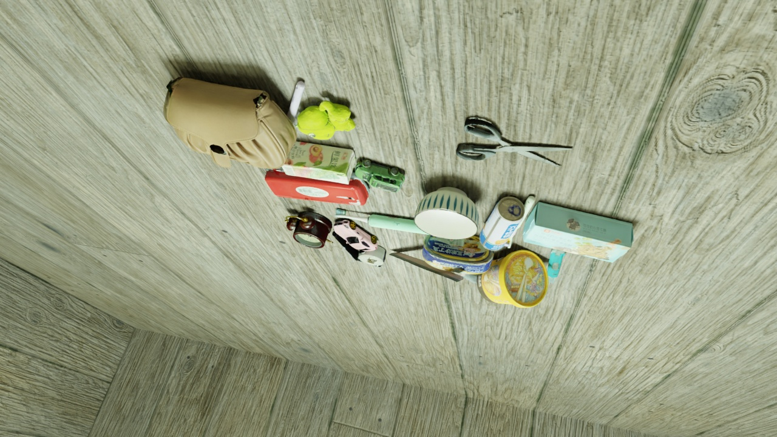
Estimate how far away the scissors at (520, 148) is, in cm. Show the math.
Edges: (467, 117), (572, 148)
True size parallel to the image plane: about 16.6 cm
Apparent size = sqrt((572 - 467)^2 + (148 - 117)^2) = 109 px
Focal length: about 560 px
Depth = focal length * true size / apparent size = 560 * 16.6 / 109 = 85.3 cm
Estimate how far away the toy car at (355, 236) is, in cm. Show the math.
Edges: (334, 221), (376, 249)
True size parallel to the image plane: about 11.5 cm
Apparent size = sqrt((376 - 334)^2 + (249 - 221)^2) = 50 px
Depth = focal length * true size / apparent size = 560 * 11.5 / 50 = 128.8 cm
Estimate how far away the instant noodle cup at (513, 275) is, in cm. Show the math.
Edges: (477, 280), (548, 279)
True size parallel to the image plane: about 15.1 cm
Apparent size = sqrt((548 - 477)^2 + (280 - 279)^2) = 71 px
Depth = focal length * true size / apparent size = 560 * 15.1 / 71 = 119.1 cm
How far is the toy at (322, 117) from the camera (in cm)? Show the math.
Edges: (296, 124), (355, 124)
True size parallel to the image plane: about 9.4 cm
Apparent size = 355 - 296 = 59 px
Depth = focal length * true size / apparent size = 560 * 9.4 / 59 = 89.2 cm
